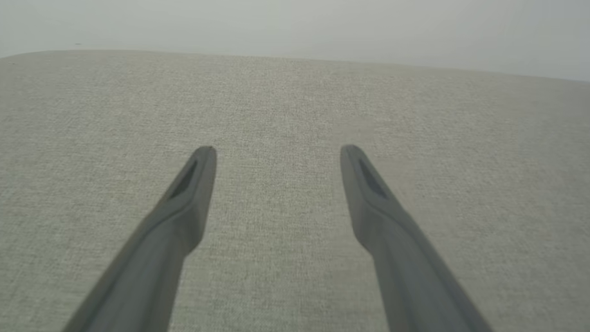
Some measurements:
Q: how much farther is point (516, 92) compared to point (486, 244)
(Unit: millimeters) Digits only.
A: 152
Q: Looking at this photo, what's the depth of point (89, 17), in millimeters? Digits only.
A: 496
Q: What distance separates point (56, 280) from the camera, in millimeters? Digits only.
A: 157
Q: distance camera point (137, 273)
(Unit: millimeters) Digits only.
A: 66
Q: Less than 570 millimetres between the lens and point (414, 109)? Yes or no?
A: yes
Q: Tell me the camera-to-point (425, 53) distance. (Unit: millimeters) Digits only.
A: 538
